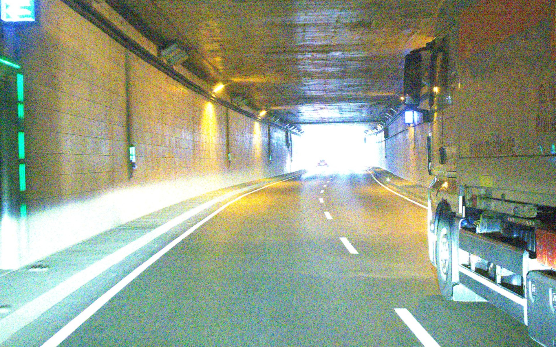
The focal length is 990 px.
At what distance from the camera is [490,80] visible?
8519mm

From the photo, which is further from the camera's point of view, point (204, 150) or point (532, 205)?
point (204, 150)

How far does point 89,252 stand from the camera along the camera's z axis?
45.9 feet

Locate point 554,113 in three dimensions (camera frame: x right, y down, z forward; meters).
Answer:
(1.87, -0.38, 6.66)

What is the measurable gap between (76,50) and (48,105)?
6.65 ft

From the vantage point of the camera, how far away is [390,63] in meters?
34.3

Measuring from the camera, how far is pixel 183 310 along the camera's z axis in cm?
981

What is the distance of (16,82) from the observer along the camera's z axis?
1147 cm

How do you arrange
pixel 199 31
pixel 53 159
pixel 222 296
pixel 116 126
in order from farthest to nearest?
pixel 199 31, pixel 116 126, pixel 53 159, pixel 222 296

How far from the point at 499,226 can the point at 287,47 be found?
19917 millimetres

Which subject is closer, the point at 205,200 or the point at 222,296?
the point at 222,296

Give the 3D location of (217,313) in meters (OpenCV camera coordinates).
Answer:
(-0.57, 1.38, 9.61)

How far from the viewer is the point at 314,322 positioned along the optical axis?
912cm

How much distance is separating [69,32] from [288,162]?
65.2m

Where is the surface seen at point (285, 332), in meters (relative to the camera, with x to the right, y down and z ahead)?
(0.08, 1.39, 8.55)

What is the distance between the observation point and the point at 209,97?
3632 cm

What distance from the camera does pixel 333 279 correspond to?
1220 cm

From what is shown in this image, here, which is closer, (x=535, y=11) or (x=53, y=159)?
(x=535, y=11)

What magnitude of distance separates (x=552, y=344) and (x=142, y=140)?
15399 millimetres

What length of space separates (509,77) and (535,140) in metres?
0.84

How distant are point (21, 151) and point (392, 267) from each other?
526 cm

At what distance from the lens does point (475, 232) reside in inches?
386

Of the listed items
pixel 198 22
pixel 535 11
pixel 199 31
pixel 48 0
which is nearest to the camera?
pixel 535 11
